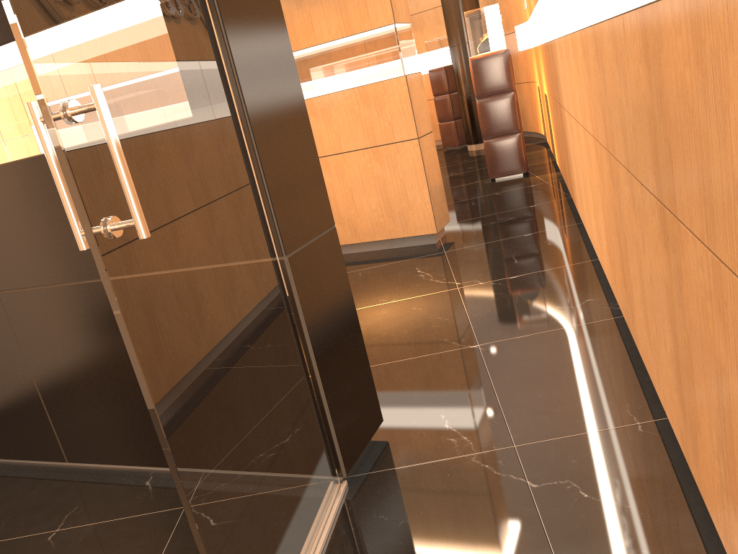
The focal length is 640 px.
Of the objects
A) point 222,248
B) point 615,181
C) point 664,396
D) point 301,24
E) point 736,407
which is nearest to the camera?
point 736,407

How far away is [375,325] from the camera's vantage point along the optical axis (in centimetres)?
404

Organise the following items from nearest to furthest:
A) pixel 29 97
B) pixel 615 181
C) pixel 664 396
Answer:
pixel 664 396 < pixel 29 97 < pixel 615 181

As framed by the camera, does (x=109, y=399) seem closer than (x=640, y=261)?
No

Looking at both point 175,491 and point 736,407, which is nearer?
point 736,407

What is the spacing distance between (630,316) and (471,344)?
2.92 feet

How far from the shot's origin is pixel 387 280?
4928 millimetres

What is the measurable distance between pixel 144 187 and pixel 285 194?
0.76 meters

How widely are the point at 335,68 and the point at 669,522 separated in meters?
4.46

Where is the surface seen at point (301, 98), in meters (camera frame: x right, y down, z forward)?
(-0.25, -0.66, 2.36)

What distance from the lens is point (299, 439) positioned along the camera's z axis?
2.12m

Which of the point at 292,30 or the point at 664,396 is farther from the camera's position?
the point at 292,30

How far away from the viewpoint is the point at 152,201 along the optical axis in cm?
151

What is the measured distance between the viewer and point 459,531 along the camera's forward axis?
2.07 metres

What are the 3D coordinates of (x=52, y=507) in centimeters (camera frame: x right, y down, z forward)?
(-138, 101, 280)

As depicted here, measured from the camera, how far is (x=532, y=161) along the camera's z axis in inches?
343

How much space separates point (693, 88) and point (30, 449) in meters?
3.21

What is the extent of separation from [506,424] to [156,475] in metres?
1.56

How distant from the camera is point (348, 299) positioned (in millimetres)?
2561

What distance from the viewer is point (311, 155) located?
94.3 inches

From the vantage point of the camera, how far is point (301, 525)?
2.04m

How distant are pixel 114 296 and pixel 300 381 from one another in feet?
3.19

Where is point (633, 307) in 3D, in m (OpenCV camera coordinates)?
(1.11, 0.13, 2.69)
